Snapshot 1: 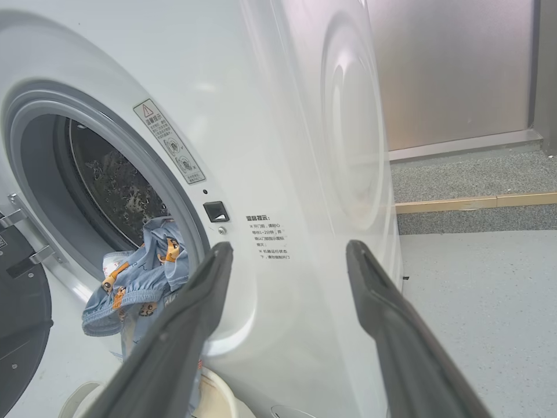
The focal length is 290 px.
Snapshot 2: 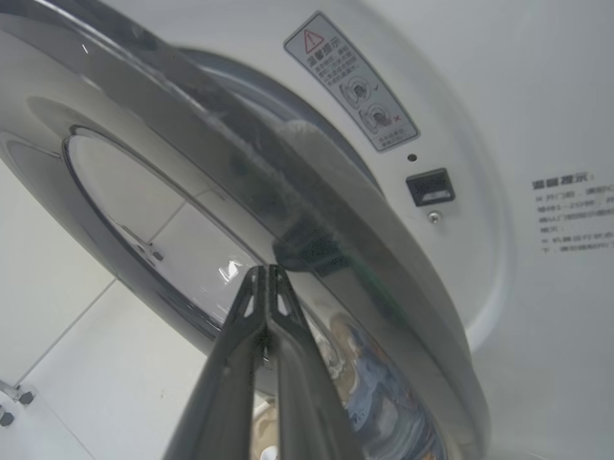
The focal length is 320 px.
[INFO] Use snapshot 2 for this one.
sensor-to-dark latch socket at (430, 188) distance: 7 inches
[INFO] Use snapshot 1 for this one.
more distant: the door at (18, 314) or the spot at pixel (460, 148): the spot at pixel (460, 148)
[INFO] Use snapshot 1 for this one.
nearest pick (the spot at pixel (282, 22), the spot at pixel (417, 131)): the spot at pixel (282, 22)
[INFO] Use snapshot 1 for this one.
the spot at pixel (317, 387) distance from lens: 14 inches
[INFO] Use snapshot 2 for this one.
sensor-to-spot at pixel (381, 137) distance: 7 inches
